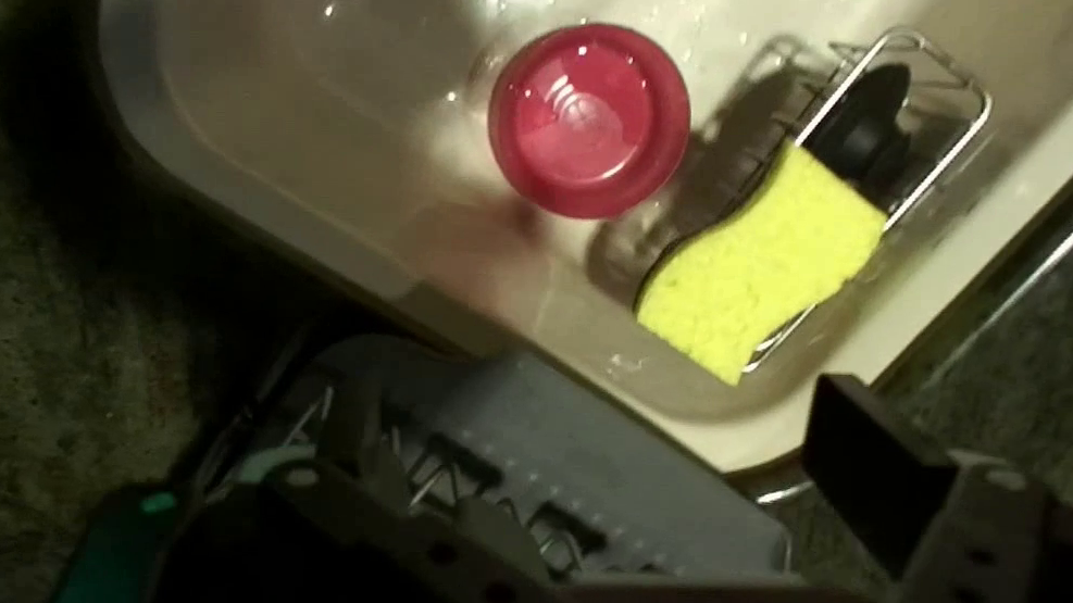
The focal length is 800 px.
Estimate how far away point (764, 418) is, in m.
0.431
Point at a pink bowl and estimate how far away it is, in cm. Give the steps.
Pixel: (591, 122)
Endpoints: (487, 121), (689, 121)
Span in pixels = 689 - 487 = 202 px
Actual span ≈ 13.0 cm
Distance = focal length · actual span / span in pixels = 800 · 13.0 / 202 = 51.5 cm
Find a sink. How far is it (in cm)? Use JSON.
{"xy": [249, 111], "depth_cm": 42.2}
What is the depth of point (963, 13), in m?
0.461
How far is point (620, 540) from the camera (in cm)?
38.5
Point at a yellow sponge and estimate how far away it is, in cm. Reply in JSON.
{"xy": [760, 263], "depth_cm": 40.8}
